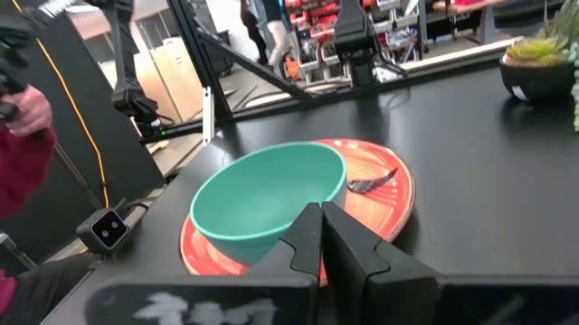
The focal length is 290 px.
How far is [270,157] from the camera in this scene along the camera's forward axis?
12.89 inches

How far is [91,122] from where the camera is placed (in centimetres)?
217.6

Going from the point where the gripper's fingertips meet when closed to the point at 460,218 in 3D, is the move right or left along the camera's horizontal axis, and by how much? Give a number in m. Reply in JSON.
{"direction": "right", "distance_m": 0.146}

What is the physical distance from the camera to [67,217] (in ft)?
6.695

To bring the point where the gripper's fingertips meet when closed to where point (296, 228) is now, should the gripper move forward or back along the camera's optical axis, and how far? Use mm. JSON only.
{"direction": "back", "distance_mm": 29}

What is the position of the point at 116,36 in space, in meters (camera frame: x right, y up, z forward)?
(-0.437, 0.320, 0.726)

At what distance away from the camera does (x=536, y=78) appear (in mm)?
385

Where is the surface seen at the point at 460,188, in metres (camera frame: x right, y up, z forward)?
(0.177, -0.025, 0.303)

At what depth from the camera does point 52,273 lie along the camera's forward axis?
67.7cm

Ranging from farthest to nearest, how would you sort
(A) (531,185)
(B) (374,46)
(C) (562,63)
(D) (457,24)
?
(D) (457,24), (B) (374,46), (C) (562,63), (A) (531,185)

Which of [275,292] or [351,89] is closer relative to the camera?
[275,292]

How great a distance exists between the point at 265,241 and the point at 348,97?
1.686 feet

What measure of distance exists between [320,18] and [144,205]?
2006 millimetres

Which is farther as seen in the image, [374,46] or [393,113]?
[374,46]

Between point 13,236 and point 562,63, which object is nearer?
point 562,63

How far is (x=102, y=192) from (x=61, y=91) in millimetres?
775

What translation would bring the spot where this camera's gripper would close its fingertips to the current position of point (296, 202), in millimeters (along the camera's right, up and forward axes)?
(-5, -24, 212)

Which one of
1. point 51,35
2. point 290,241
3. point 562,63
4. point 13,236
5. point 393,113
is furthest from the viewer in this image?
point 51,35

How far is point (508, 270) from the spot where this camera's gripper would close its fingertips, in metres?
0.193

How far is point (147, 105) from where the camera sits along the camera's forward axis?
2.561 feet

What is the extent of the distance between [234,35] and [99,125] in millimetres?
3124

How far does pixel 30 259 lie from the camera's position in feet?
6.090

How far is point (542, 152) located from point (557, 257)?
15.3 centimetres

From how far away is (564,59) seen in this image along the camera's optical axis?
366 millimetres

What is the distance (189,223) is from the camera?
34.4 centimetres

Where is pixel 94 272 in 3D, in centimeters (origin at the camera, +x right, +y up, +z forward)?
(-24.4, -13.5, 36.0)
